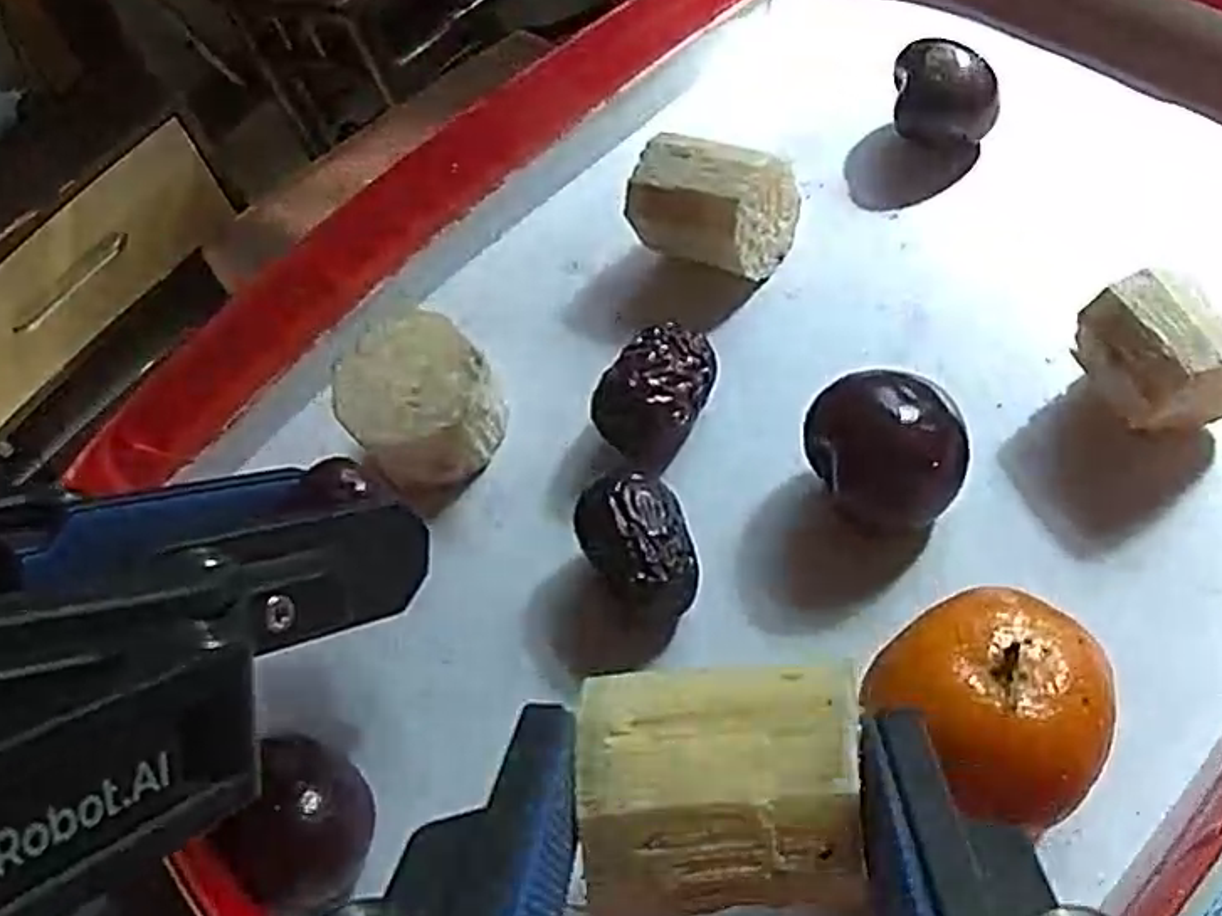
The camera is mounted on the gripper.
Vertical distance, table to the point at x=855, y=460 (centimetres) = 2
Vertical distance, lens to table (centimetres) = 16
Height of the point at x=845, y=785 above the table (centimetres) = 5
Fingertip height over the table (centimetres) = 3
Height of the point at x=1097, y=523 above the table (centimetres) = 0
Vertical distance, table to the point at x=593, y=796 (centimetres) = 5
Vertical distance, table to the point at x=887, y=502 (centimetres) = 2
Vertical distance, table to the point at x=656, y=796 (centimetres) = 5
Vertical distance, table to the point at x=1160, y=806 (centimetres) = 0
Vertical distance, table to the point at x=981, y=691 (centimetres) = 3
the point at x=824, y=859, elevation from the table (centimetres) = 4
